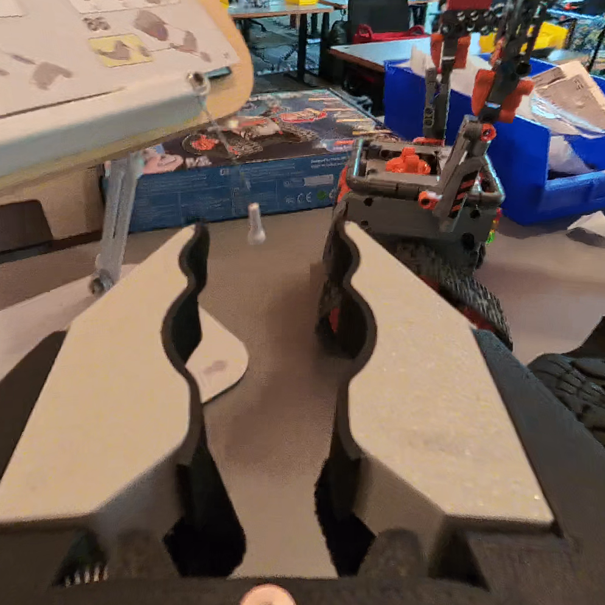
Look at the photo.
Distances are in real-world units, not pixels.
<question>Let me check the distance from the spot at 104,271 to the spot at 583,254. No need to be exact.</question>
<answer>About 17 inches.</answer>
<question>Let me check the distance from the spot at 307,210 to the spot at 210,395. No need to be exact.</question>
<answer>About 10 inches.</answer>
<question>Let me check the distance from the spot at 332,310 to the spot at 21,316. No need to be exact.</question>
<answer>About 9 inches.</answer>
